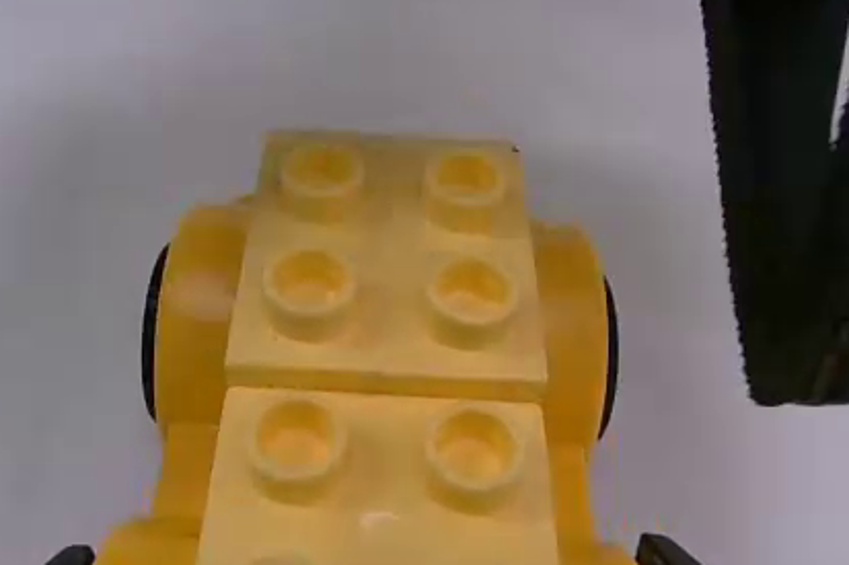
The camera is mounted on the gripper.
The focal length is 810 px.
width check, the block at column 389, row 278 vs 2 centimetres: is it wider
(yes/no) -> Yes
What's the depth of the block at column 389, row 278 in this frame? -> It's about 8.6 centimetres away.
